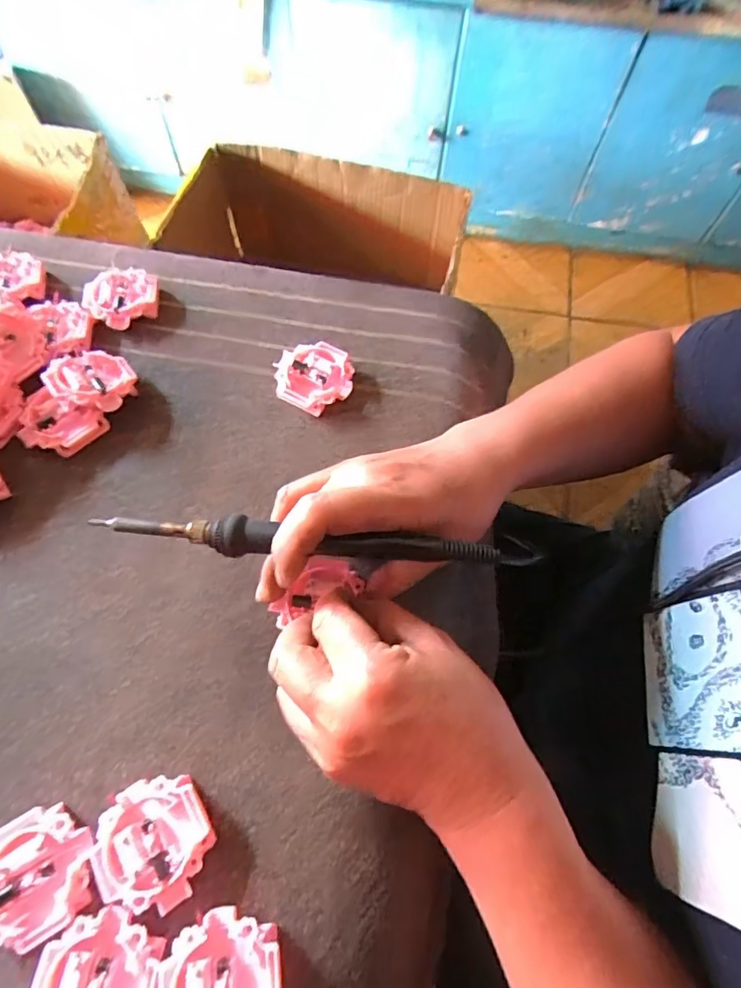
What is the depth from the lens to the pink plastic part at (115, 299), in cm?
39.3
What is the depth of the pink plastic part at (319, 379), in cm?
36.3
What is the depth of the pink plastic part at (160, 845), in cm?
24.9
